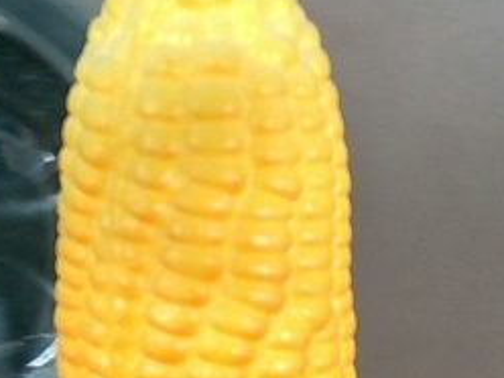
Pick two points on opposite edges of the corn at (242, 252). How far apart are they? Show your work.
Actual size: about 4.0 cm
Edge pixels: (60, 257), (348, 250)
Apparent size = sqrt((348 - 60)^2 + (257 - 250)^2) = 288 px
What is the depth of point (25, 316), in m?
0.317
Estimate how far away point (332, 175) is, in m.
0.105
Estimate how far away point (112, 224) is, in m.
0.101
